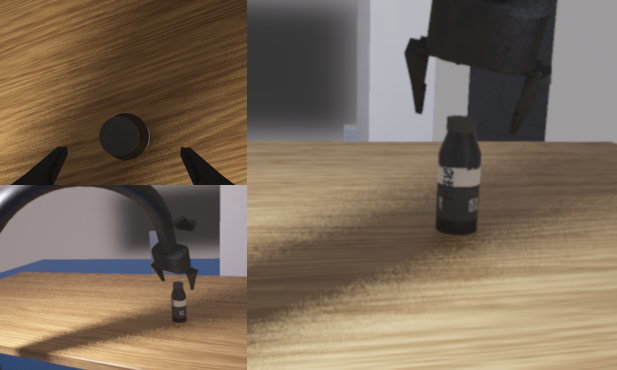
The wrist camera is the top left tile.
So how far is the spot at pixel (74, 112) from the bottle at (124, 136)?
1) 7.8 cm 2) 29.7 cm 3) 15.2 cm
3) 15.2 cm
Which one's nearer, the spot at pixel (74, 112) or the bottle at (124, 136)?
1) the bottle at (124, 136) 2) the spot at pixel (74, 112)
1) the bottle at (124, 136)
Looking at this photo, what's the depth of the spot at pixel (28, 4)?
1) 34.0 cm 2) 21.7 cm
1) 34.0 cm
